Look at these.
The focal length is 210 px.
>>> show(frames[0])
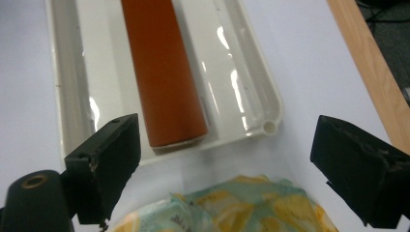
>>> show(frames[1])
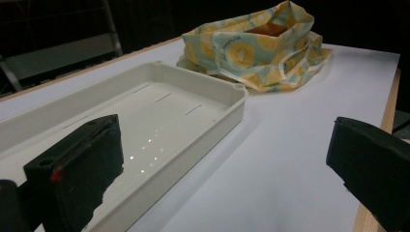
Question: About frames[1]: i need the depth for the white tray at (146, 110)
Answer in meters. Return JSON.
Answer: {"value_m": 0.306}

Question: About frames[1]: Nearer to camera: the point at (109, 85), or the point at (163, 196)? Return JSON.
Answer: {"value": "point at (163, 196)"}

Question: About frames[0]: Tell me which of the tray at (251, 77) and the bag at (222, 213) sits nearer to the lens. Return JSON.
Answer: {"value": "bag"}

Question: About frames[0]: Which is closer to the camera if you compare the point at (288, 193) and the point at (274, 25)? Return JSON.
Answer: {"value": "point at (288, 193)"}

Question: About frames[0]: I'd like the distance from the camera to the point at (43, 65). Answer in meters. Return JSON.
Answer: {"value_m": 0.227}

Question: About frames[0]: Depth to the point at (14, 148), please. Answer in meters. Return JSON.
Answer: {"value_m": 0.202}

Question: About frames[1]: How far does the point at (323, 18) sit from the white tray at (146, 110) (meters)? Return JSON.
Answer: {"value_m": 0.581}

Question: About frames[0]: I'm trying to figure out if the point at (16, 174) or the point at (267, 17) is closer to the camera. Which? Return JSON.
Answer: {"value": "point at (16, 174)"}

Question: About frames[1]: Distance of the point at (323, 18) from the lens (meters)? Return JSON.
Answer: {"value_m": 0.595}

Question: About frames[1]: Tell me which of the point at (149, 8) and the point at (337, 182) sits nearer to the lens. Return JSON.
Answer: {"value": "point at (337, 182)"}

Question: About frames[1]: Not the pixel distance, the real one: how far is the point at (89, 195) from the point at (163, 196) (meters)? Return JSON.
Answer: {"value_m": 0.135}

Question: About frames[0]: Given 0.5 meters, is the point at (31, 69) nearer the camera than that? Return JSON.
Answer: {"value": true}

